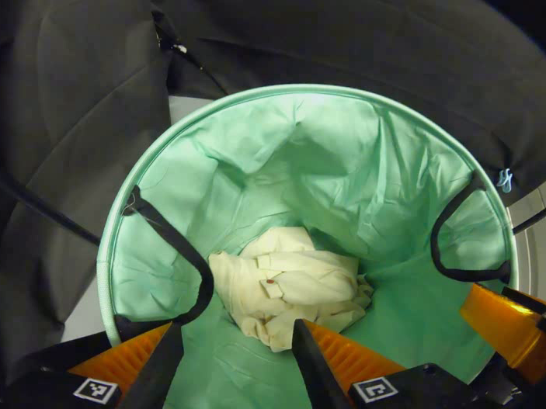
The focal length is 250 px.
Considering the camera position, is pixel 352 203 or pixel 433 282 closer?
pixel 433 282

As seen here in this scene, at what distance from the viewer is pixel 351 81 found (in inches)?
30.04

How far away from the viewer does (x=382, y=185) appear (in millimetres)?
308

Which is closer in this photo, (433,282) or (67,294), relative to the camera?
(433,282)

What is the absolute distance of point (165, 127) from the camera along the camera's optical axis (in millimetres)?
707

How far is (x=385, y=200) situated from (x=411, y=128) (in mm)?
118

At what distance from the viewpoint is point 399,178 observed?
11.20 inches

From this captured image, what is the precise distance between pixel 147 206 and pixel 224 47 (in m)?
0.741

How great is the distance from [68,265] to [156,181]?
0.550 meters

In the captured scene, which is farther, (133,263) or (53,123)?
(53,123)

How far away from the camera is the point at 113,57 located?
435mm

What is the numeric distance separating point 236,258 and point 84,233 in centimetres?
45.2

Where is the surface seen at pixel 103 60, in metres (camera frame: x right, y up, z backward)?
(-0.402, 0.431, -0.415)

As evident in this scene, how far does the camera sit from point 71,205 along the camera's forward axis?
47.1 cm

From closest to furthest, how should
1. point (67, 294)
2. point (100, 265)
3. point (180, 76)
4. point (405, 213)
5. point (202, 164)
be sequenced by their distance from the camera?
point (100, 265), point (202, 164), point (405, 213), point (67, 294), point (180, 76)

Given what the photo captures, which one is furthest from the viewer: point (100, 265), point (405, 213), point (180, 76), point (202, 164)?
point (180, 76)

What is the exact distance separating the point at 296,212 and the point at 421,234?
0.236 meters

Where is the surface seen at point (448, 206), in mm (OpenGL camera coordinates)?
(185, 2, -212)

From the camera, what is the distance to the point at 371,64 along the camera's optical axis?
686mm

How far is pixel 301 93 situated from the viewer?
25.0 cm

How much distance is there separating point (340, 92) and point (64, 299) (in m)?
0.797

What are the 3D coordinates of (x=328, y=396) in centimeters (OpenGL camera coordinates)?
(2.4, -7.8, -6.2)

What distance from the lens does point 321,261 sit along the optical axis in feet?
1.373
